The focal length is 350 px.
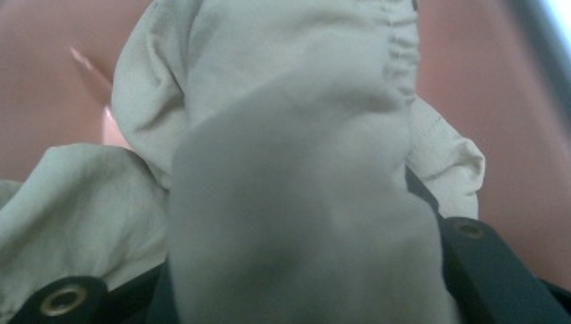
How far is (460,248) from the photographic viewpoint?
0.066 meters

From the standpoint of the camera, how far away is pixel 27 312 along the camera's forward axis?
0.182 feet

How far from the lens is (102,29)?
6.03 inches

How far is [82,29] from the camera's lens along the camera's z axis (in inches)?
5.83

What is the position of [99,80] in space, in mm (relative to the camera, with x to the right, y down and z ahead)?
(-94, -41, 171)

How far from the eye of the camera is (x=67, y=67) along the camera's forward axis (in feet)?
0.497

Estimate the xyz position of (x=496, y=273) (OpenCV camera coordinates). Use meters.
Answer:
(0.036, 0.019, 0.060)

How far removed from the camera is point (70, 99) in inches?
6.06

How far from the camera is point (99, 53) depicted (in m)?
0.163

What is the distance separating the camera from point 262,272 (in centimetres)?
6.4

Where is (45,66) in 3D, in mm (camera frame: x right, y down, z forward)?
(-99, -39, 139)

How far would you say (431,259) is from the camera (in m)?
0.067
